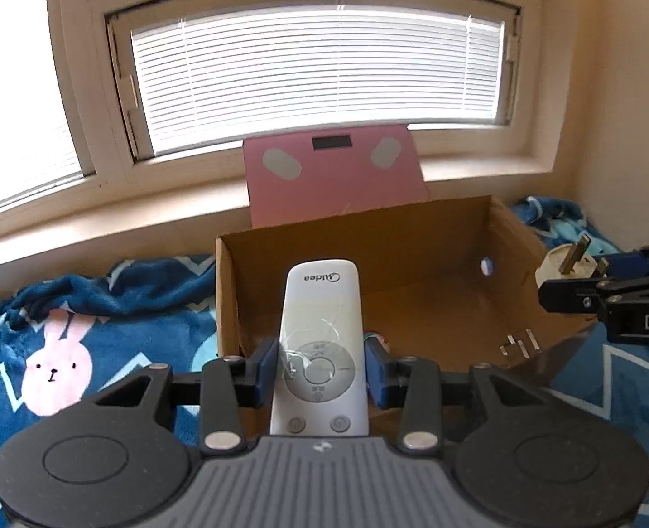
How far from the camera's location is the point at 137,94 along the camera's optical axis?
0.414 metres

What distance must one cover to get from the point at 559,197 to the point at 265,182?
0.611 meters

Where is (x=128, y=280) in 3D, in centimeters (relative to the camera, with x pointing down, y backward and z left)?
(2.5, -44.3, 29.1)

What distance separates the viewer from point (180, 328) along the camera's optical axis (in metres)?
0.419

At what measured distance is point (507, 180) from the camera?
1.786ft

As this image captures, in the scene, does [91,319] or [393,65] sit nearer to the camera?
[91,319]

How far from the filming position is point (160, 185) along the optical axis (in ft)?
1.641

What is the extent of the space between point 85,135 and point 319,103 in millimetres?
392

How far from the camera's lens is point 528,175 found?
1.798 feet

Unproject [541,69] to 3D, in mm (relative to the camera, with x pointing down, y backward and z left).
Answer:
(-391, -490, -438)

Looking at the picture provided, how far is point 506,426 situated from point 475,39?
653mm

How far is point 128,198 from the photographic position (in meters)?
0.497

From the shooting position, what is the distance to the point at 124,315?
0.426 meters

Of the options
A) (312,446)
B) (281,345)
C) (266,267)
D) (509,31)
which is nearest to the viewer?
(312,446)

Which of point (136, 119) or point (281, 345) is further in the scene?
point (136, 119)

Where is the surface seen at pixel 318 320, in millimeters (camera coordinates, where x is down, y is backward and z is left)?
(26, -157, 3)

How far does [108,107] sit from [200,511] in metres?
0.554

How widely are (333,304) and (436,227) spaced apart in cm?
27.6

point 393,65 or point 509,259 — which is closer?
point 509,259

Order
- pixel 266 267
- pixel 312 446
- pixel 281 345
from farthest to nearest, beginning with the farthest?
pixel 266 267 → pixel 281 345 → pixel 312 446

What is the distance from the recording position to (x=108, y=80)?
0.376m

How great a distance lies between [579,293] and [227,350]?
9.41 inches

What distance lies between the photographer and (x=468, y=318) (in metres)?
0.411
